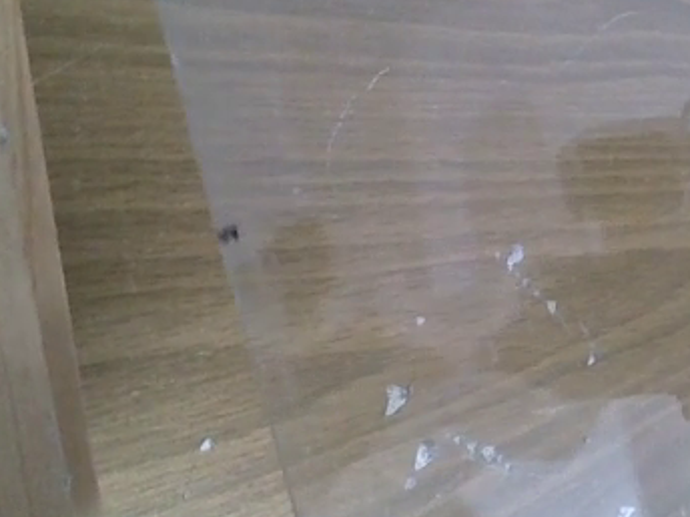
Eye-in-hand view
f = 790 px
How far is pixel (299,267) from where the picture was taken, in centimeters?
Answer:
14.4 cm
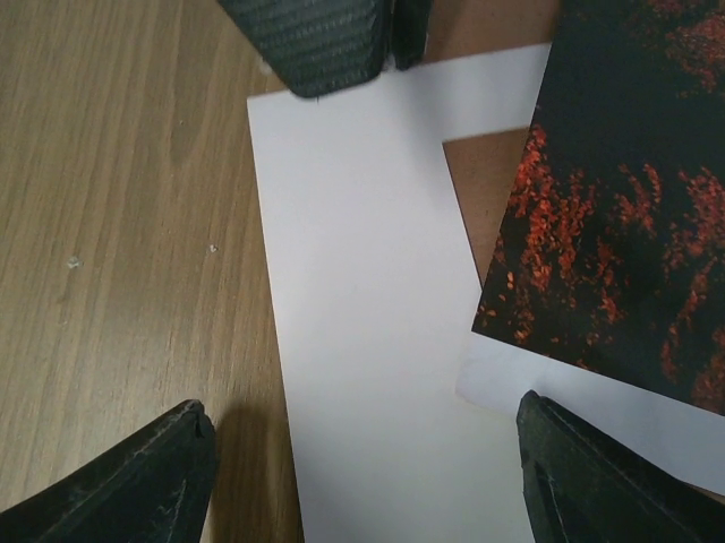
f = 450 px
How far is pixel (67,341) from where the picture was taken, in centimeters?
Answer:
10.7 cm
